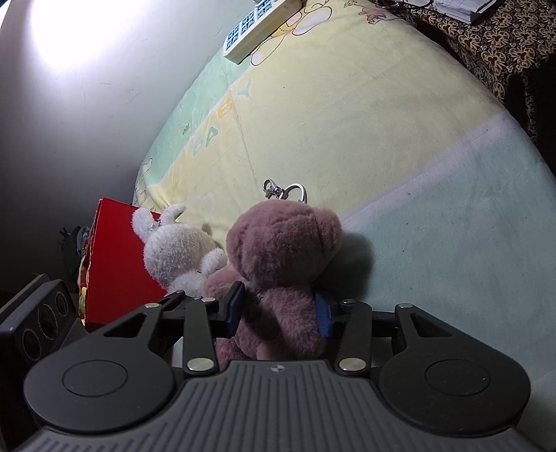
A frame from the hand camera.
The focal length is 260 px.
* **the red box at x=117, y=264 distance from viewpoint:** 30.5 cm
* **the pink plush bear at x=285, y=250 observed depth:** 12.6 cm
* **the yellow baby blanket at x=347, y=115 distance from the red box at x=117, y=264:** 33.0 cm
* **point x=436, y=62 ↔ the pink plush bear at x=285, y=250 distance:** 17.3 cm
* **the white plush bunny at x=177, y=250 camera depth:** 23.4 cm
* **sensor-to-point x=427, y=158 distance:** 13.6 cm
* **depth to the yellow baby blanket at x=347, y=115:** 19.0 cm
